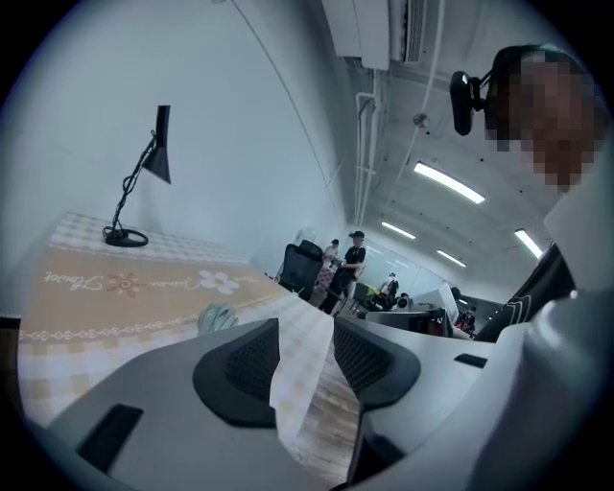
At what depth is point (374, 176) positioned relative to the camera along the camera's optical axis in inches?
138.50

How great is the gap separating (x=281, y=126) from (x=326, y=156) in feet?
3.70

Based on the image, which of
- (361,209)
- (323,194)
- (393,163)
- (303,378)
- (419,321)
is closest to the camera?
(419,321)

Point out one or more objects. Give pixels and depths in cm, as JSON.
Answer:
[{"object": "umbrella", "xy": [219, 318], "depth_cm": 28.4}]

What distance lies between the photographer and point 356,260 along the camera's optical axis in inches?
89.37

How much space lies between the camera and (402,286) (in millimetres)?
4458

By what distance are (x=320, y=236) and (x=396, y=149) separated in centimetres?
260.6

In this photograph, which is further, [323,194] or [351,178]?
[351,178]

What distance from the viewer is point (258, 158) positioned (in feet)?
3.50

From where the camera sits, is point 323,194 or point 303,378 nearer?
point 303,378

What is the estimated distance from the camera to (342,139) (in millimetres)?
2200

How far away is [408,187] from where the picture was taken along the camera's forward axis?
3.28m

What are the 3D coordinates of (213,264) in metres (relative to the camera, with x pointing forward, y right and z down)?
(0.667, -0.477, 0.087)

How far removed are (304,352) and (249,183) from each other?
122.5cm

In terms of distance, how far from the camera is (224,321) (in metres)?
0.29

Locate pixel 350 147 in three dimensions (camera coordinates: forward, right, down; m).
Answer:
(2.648, 0.940, -2.135)

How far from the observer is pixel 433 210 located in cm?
338.7

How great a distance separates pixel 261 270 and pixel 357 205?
3330mm
